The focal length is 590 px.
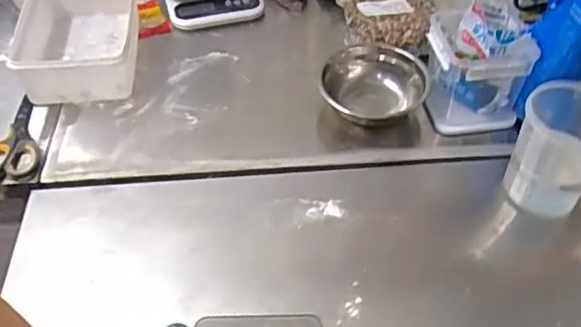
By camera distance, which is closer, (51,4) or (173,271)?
(173,271)

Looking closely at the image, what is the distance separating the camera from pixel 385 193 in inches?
28.22

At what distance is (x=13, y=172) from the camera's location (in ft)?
2.453

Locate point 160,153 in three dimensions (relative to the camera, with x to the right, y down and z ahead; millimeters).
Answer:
(-165, -13, 768)

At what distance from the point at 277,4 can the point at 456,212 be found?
47.9cm

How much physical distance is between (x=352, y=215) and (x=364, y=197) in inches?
1.12

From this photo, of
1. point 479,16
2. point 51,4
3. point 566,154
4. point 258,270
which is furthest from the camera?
point 51,4

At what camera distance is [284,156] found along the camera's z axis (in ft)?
2.458

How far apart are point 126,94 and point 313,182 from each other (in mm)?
327

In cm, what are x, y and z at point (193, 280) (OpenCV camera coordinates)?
(-10.6, 12.9, 66.5)

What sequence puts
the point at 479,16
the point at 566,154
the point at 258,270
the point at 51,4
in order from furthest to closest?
the point at 51,4 > the point at 479,16 > the point at 258,270 > the point at 566,154

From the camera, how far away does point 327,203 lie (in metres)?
0.708

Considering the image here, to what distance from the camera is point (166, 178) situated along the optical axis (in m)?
0.745

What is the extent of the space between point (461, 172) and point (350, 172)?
0.141 meters

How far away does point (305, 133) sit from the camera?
2.552ft

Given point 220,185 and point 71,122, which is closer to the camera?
point 220,185

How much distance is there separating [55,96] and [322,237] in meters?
0.408

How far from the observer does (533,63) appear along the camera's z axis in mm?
696

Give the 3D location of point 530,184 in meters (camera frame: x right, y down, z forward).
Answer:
(0.275, 0.024, 0.661)

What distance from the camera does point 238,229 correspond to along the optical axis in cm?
69.7

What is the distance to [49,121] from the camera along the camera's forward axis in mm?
807

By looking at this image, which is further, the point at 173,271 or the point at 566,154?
the point at 173,271

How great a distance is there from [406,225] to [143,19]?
546mm
